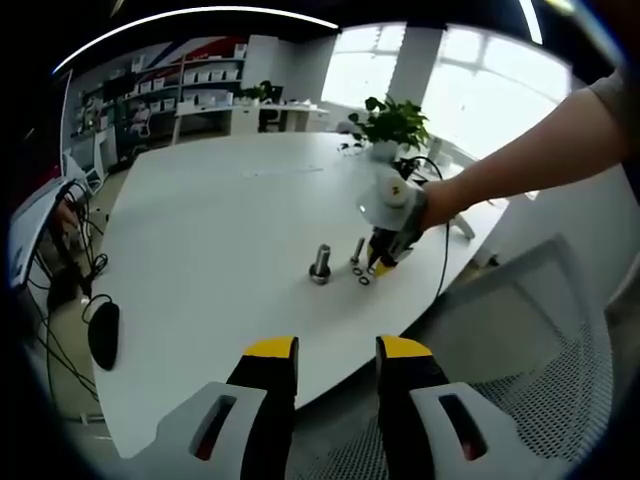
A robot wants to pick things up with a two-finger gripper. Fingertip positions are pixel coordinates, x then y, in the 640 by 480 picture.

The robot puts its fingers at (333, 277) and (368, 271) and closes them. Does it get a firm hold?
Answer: No

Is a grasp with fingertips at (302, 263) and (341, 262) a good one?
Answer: Yes

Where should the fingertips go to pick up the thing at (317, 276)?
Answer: [[307, 257], [336, 267]]

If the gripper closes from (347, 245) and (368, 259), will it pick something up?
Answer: Yes

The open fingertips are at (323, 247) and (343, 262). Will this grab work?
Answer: No

